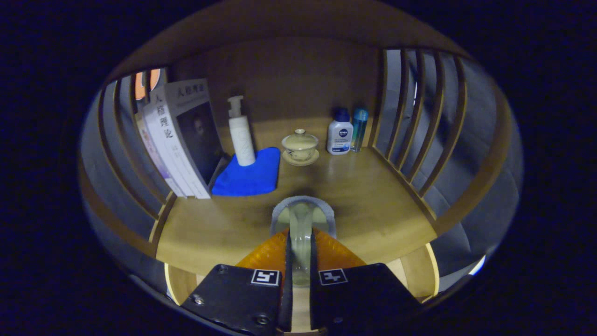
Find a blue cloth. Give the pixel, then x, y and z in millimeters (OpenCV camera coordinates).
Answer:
(250, 175), at (-106, 10, 290)

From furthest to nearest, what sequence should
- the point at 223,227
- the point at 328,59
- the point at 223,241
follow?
the point at 328,59, the point at 223,227, the point at 223,241

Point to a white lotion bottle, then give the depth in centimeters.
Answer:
(340, 134), 34.2 centimeters

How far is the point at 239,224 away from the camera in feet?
0.70

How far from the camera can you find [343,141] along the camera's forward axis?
357mm

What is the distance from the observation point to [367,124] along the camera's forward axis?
1.228 feet

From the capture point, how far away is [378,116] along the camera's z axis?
1.118ft

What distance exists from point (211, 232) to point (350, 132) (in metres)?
0.38

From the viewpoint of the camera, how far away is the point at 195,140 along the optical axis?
0.22m

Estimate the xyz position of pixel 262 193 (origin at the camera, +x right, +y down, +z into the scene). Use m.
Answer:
(-0.075, 0.050, 0.272)

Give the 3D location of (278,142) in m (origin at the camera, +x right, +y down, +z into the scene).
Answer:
(-0.063, -0.083, 0.378)

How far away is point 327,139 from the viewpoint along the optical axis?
0.37 metres

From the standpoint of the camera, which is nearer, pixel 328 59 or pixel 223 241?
pixel 223 241

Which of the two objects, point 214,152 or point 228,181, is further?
point 214,152

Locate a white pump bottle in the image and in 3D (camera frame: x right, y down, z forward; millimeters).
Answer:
[241, 136], at (-133, -87, 300)

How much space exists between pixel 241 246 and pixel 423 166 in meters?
0.83

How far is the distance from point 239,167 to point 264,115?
0.15 metres

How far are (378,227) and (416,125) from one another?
231 millimetres

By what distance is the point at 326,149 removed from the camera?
1.334ft

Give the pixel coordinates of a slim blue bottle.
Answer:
[359, 128]

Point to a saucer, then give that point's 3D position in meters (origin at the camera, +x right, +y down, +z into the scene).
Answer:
[301,163], at (-0.003, -0.018, 0.329)

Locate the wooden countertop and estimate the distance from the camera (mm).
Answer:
[373,205], 244 mm

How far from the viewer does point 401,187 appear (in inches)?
10.81
